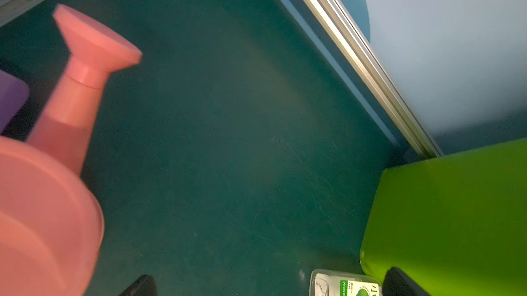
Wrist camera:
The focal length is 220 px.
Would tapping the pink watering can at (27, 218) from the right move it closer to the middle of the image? no
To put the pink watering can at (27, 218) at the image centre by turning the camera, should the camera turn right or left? left
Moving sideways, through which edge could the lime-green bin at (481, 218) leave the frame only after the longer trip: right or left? left
